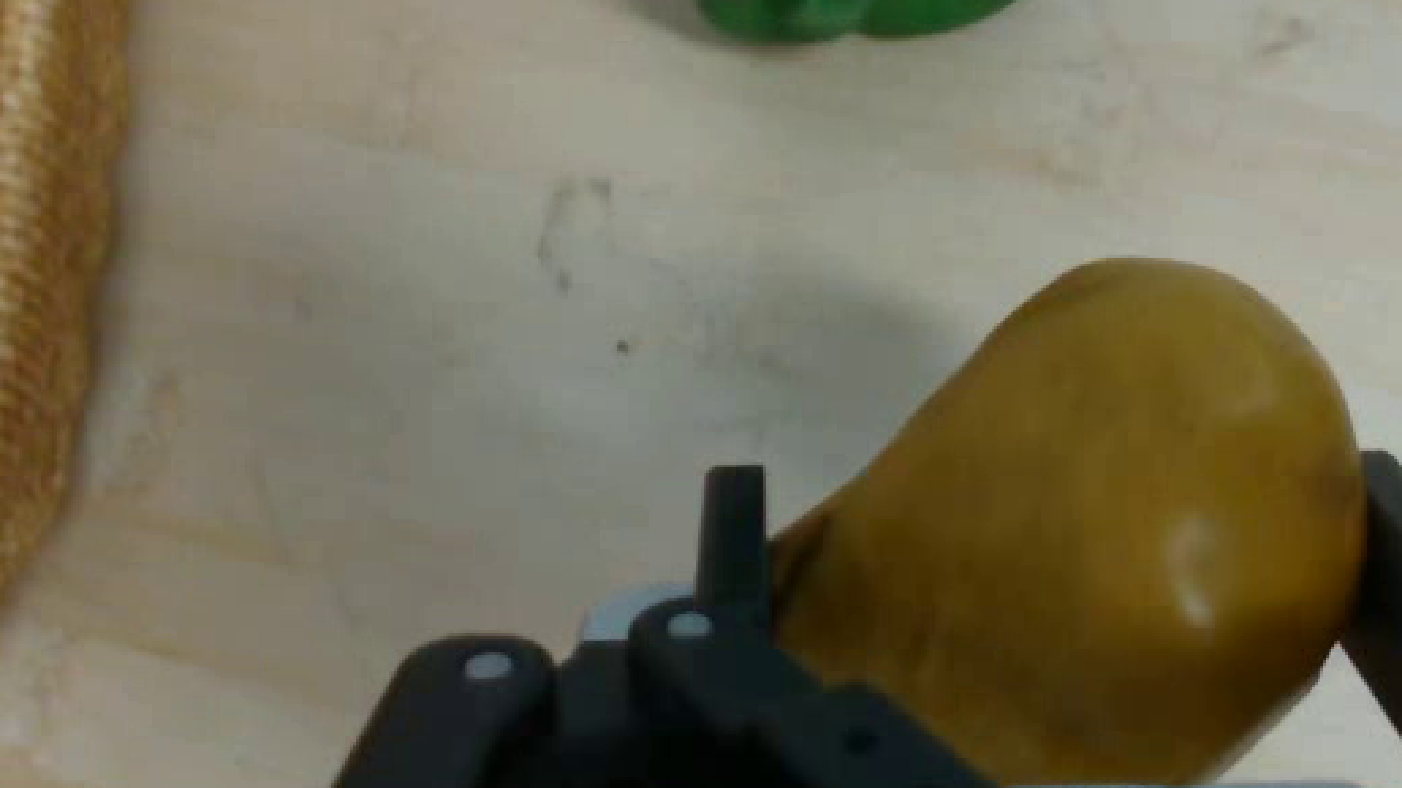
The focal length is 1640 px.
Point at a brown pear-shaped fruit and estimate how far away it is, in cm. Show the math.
Pixel: (1109, 512)
Edge pixels: (944, 385), (1270, 727)
Size in pixels = √((1270 − 944)² + (727 − 385)²) = 472 px
Real size ≈ 5.1 cm
Depth = focal length × real size / size in pixels = 1640 × 5.1 / 472 = 17.7 cm
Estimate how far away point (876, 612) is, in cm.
18.1
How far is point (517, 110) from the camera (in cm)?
30.5
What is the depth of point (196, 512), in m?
0.29
